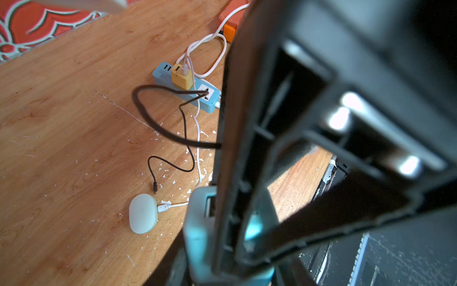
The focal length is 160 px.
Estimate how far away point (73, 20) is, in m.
0.436
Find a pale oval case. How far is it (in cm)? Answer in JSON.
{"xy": [142, 213], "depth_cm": 27.0}
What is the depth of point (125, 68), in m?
0.402
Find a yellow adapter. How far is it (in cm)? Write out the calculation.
Pixel: (181, 78)
Edges: (171, 76), (192, 76)
Size in the image = 192 - 171 = 21 px
Actual size ≈ 4.4 cm
Depth = focal length * actual size / size in the image = 160 * 4.4 / 21 = 33.5 cm
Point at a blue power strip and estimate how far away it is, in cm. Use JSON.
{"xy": [210, 105], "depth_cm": 36.3}
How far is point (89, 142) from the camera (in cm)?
32.3
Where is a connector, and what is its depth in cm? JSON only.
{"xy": [163, 206], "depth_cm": 29.3}
